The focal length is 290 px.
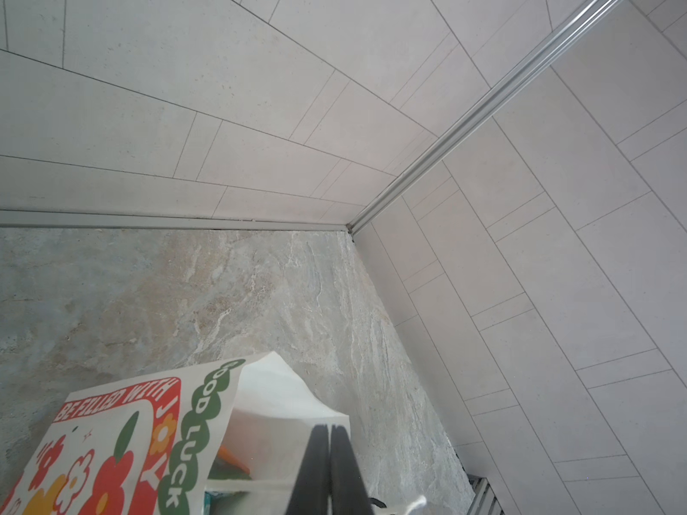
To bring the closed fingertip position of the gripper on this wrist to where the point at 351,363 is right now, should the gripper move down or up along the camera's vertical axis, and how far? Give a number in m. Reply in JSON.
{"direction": "down", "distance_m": 0.160}

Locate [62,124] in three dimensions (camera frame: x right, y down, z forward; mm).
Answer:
(-324, -144, 319)

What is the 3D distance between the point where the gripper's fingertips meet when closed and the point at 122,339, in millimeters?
394

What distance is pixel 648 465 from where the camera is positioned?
56.3cm

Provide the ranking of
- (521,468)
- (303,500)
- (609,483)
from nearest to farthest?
(303,500)
(609,483)
(521,468)

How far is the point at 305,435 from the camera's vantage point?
0.140 m

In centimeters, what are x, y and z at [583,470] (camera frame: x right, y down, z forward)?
(51.2, 42.5, 61.9)

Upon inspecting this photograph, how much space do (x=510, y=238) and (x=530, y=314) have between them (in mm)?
167

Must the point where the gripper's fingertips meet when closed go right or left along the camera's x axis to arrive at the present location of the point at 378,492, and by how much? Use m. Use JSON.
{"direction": "right", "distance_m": 0.070}

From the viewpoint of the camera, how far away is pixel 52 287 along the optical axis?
1.100ft

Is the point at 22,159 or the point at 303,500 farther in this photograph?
the point at 22,159

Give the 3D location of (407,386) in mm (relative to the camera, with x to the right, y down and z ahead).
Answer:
(156, 301, 701)

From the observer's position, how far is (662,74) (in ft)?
1.788

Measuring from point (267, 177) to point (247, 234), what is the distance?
11.9 cm

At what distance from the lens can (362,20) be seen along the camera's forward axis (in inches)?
15.72

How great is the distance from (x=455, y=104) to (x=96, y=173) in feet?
2.216

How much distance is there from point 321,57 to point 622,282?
2.172 ft

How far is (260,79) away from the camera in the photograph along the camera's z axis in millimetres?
396

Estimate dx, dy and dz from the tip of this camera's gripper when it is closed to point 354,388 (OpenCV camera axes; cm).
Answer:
(2.9, 20.0, 49.4)

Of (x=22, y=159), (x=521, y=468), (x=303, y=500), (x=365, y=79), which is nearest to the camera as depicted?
(x=303, y=500)

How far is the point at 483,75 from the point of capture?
24.51 inches

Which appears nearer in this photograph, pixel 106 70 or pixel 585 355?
pixel 106 70

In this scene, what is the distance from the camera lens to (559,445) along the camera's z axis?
25.25 inches

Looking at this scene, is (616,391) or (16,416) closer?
(16,416)

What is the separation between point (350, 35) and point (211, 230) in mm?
376

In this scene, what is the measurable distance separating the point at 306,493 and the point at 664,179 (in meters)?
0.765

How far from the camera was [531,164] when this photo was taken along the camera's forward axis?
0.658m
